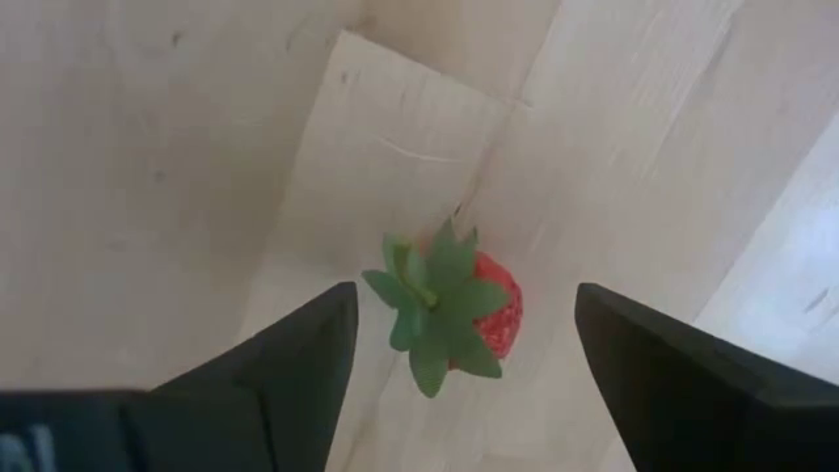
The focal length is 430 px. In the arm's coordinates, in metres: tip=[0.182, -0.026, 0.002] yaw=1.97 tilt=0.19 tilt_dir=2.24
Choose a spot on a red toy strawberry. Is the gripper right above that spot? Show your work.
Red toy strawberry: pixel (452, 293)
Going straight down, the gripper lands at: (461, 308)
Gap right in the picture ≈ -0.004 m
Gap up in the picture ≈ 0.008 m
Picture right, in the arm's axes = (cos(yaw), sin(yaw)) = (cos(1.97), sin(1.97)) = (-0.389, 0.921)
Picture up, in the arm's axes = (-sin(yaw), cos(yaw)) = (-0.921, -0.389)
Move = gap right · picture right + gap up · picture up = -0.004 · (-0.389, 0.921) + 0.008 · (-0.921, -0.389) = (-0.006, -0.007) m
Goal = tip + move = (0.182, -0.026) + (-0.006, -0.007) = (0.176, -0.033) m
Length of the move = √((-0.006)² + (-0.007)²) = 0.009 m
Lined up (within 0.02 m)? 0.009 < 0.02, so yes
